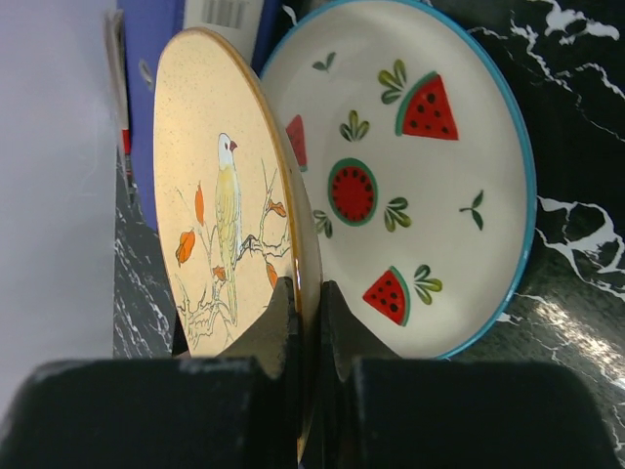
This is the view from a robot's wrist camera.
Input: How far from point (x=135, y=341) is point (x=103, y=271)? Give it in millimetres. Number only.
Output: 146
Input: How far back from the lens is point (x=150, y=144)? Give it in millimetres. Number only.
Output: 290
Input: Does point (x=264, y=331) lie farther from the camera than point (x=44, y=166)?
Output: No.
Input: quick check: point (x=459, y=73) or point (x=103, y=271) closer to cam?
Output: point (x=459, y=73)
